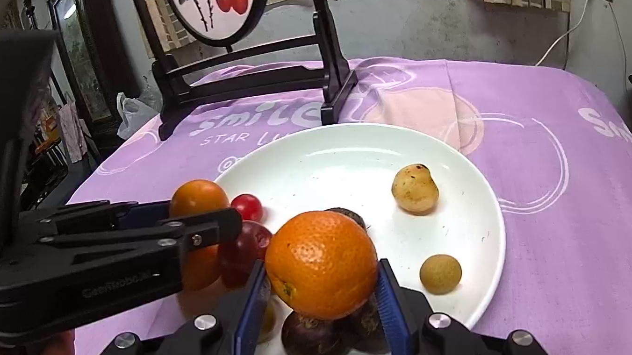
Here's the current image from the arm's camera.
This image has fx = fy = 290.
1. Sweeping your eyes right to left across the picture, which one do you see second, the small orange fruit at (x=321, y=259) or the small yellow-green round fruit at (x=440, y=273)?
the small orange fruit
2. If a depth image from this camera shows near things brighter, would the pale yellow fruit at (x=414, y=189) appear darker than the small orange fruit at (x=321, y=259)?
yes
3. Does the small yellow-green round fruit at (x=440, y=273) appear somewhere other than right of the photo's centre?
no
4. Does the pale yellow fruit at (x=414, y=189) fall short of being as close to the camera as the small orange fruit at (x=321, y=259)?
yes
